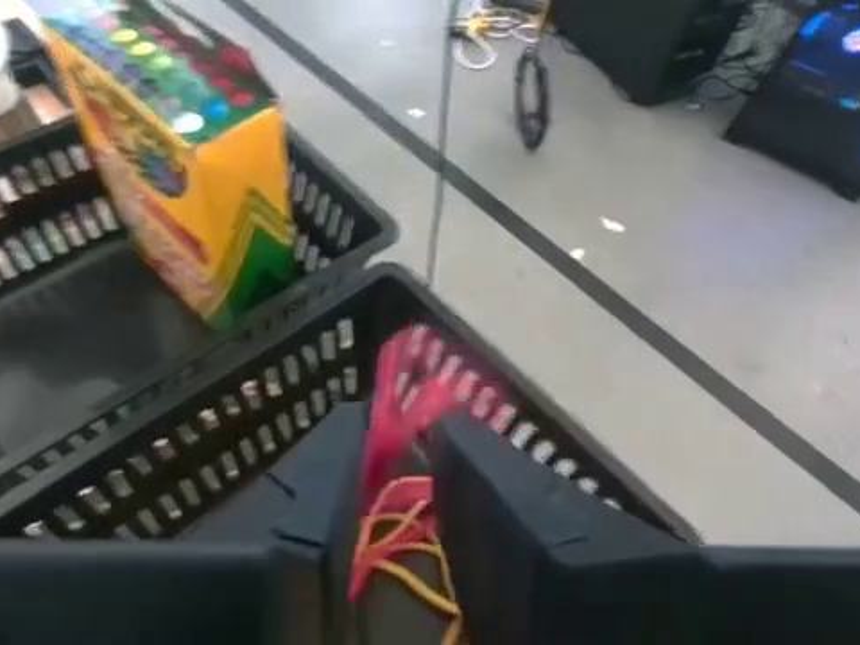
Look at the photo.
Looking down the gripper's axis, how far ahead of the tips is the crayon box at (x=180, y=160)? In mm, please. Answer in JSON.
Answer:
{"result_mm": 54}
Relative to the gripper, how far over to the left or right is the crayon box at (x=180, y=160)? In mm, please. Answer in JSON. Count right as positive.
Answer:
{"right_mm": -53}
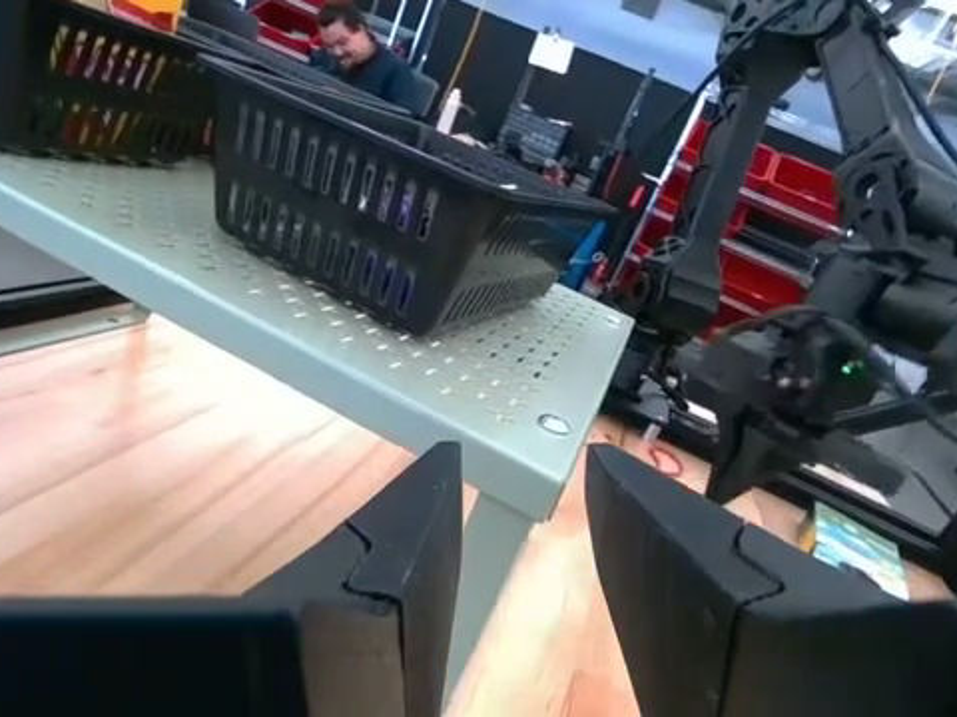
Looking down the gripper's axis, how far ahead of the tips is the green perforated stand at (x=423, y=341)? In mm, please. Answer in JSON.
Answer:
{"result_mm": 97}
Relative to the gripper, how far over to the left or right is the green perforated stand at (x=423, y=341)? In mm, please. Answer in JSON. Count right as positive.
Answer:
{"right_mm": -25}
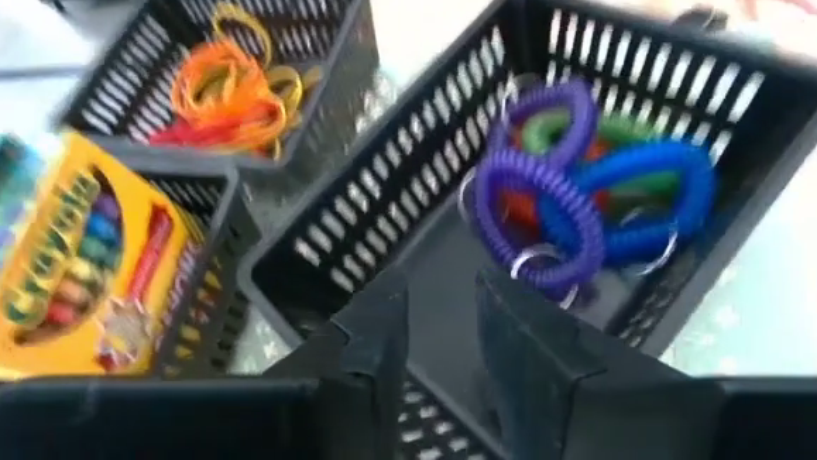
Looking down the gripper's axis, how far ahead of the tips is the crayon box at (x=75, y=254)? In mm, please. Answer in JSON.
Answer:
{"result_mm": 32}
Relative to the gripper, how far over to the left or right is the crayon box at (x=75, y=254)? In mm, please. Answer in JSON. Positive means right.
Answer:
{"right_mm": -113}
